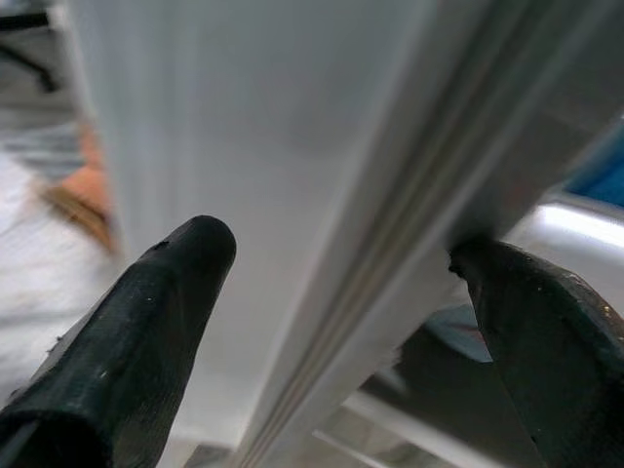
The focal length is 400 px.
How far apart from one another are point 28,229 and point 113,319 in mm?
1016

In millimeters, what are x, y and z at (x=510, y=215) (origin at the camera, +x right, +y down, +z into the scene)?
(43, -3, 86)

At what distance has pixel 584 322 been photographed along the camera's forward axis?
6.2cm

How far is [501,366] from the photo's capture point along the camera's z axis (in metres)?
0.082

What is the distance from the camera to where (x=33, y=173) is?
96.9 centimetres

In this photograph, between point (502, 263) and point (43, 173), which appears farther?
point (43, 173)

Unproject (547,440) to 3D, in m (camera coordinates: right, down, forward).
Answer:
(0.042, 0.037, 0.070)

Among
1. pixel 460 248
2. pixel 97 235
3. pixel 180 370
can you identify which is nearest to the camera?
pixel 180 370

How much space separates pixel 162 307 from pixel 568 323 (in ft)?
0.215

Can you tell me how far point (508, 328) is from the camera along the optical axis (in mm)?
81

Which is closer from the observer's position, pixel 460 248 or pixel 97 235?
pixel 460 248

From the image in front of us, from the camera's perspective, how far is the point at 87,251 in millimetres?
880

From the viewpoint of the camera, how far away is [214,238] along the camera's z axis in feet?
0.289

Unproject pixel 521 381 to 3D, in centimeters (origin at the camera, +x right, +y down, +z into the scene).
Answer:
(4.0, 3.0, 7.6)

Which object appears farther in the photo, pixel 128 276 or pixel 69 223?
pixel 69 223

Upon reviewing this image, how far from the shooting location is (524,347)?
0.246ft

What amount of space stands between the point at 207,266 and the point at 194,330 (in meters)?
0.013

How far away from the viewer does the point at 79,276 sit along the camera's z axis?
0.848 meters

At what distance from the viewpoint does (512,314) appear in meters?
0.080

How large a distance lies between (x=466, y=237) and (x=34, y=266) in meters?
0.980

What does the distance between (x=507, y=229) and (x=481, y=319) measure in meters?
0.024

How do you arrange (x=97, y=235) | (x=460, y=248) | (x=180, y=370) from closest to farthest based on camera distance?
(x=180, y=370)
(x=460, y=248)
(x=97, y=235)

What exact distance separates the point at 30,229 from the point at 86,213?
5.22 inches
